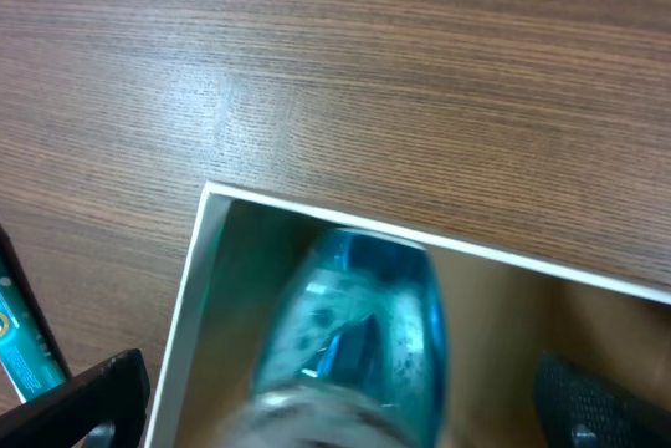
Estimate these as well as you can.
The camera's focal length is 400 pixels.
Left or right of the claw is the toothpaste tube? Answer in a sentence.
That's left.
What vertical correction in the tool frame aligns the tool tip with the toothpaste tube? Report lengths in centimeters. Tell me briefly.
Target offset 10 cm down.
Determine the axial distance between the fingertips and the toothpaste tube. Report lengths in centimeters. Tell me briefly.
Estimated 10 cm.
